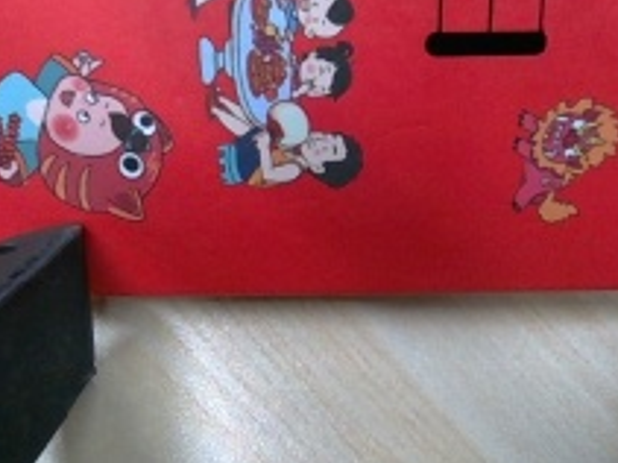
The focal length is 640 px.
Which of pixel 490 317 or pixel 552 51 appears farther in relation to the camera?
pixel 490 317

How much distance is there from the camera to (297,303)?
100mm

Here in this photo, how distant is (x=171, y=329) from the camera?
98 mm

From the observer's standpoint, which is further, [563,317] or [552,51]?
[563,317]

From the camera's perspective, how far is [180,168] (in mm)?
83

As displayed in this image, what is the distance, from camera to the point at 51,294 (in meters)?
0.076

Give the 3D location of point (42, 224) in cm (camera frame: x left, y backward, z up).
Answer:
(3.5, -8.6, 0.1)

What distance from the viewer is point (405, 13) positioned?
7.5 cm

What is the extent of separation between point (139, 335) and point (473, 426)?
0.050 metres

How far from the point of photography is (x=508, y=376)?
3.70 inches

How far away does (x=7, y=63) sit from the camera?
79mm

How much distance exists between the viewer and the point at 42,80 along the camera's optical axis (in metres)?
0.080

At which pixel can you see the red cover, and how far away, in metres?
(376, 65), 0.077 metres

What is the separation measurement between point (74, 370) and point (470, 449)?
5.5 centimetres

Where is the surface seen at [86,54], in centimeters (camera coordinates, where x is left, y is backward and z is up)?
(2.7, -7.8, 2.2)

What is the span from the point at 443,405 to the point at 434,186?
0.033 m
